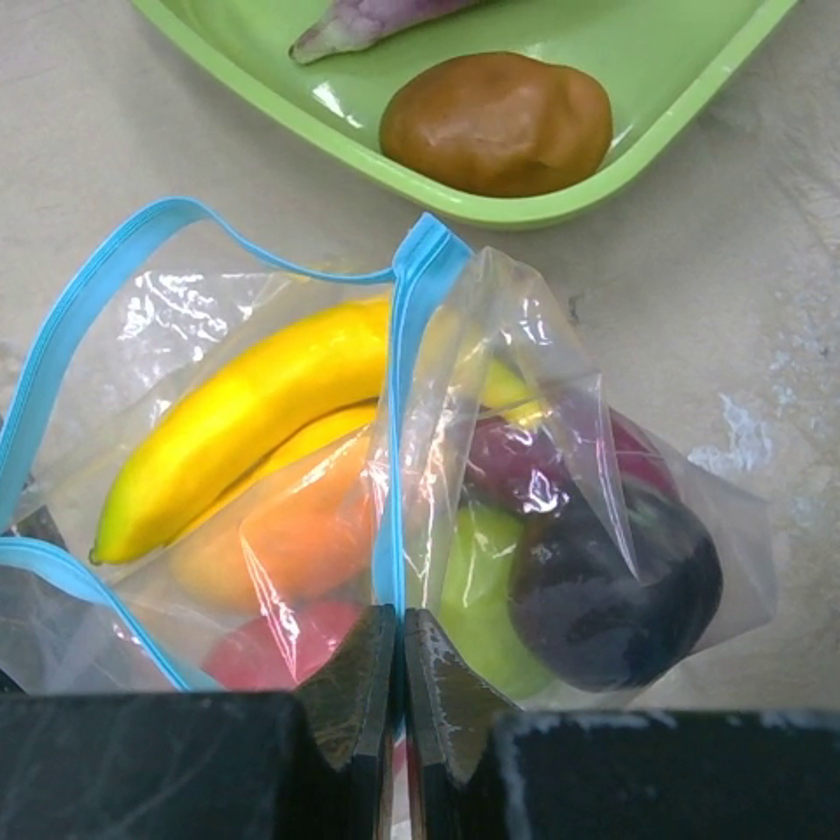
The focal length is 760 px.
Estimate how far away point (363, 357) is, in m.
0.28
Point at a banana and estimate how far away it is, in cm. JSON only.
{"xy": [252, 420], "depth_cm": 27.3}
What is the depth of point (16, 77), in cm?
38.5
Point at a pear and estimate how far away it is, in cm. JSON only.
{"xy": [478, 585], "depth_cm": 21.7}
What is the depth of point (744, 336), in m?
0.32
